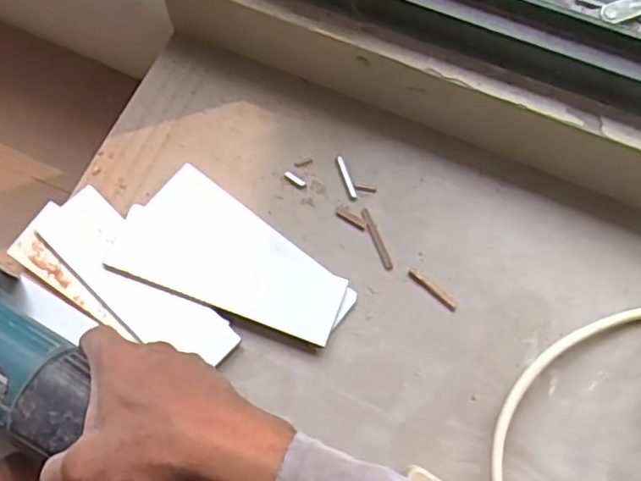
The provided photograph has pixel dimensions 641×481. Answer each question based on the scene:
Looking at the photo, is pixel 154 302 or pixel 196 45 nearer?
pixel 154 302

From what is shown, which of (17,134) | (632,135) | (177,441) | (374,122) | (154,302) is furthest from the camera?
(17,134)

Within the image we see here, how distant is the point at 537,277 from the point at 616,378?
3.87 inches

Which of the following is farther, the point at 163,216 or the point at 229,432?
the point at 163,216

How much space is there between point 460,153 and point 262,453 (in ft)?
1.194

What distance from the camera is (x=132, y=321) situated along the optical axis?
51.8 cm

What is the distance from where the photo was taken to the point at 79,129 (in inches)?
29.81

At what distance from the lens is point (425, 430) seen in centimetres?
48.7

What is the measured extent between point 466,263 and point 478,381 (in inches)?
3.86

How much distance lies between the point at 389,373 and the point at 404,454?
6.2 centimetres

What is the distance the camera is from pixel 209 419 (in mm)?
292

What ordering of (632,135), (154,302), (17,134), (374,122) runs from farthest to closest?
(17,134) → (374,122) → (154,302) → (632,135)

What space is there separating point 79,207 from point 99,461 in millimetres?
305

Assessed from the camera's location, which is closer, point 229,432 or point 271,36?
point 229,432

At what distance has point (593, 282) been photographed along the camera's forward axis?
1.710 ft

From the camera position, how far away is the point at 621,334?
500 millimetres

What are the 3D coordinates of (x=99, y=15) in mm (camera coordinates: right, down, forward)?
(-263, -268, 745)

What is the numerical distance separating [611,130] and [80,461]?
0.424m

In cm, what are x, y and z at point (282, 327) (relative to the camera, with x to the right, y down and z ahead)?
(-3.1, 7.0, 50.7)

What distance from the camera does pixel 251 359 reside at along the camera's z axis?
510 mm

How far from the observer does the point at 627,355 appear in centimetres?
49.6

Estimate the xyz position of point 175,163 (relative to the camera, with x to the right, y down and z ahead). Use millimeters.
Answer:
(-132, -71, 570)

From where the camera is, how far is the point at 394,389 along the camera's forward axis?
49.8 cm
